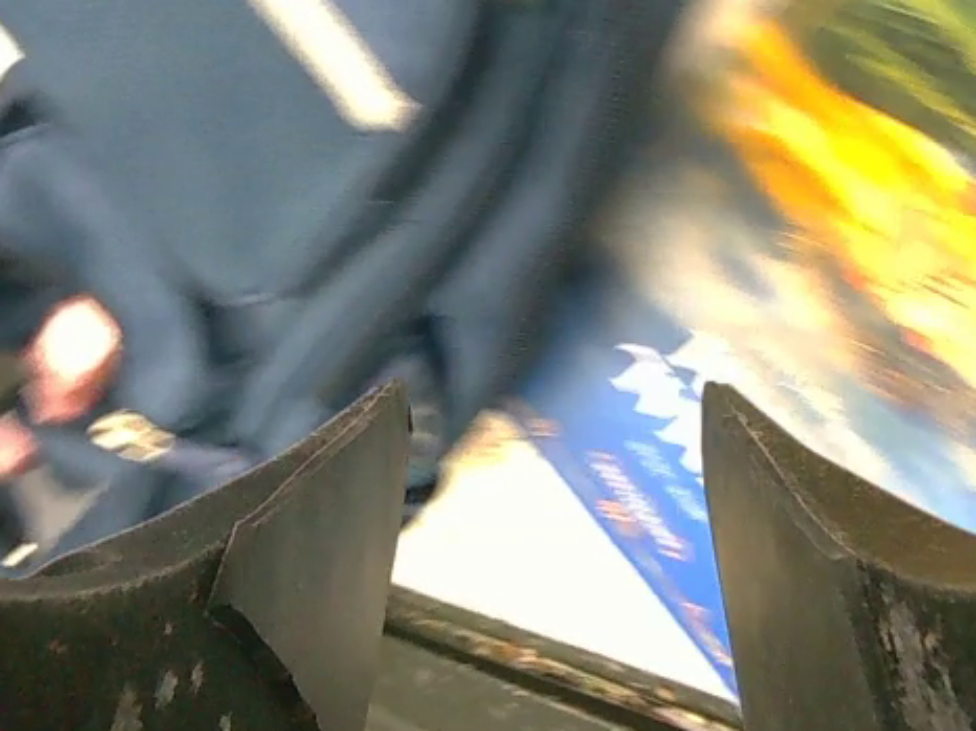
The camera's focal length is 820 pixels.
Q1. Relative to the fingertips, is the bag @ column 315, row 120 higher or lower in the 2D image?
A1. higher

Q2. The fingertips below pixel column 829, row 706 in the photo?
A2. no

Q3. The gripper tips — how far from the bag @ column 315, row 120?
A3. ~10.1 centimetres

